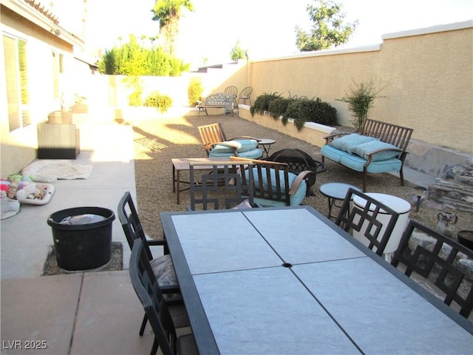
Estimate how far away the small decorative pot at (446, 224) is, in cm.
402.3
